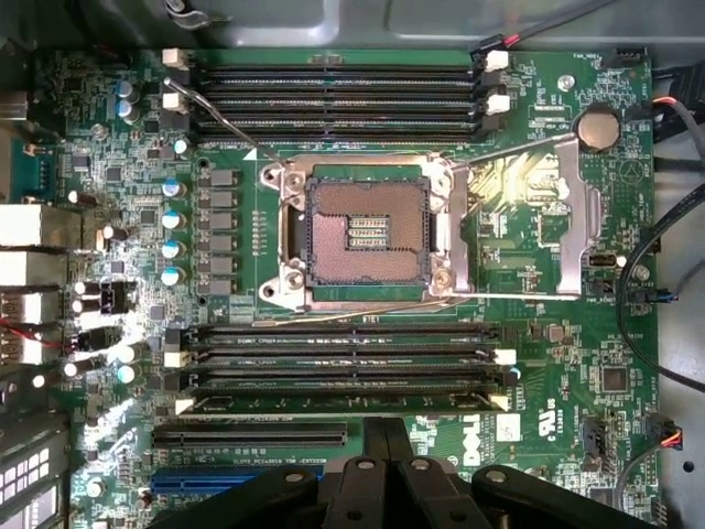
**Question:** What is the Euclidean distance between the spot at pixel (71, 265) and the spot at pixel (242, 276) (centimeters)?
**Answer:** 8.3

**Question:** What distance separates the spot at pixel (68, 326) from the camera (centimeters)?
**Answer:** 20.6

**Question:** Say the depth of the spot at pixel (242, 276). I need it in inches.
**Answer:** 8.2

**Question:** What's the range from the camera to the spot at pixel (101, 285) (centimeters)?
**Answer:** 19.6

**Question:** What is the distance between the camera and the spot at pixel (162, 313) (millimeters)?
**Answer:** 207

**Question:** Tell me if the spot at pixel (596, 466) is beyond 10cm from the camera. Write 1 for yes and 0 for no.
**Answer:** 1

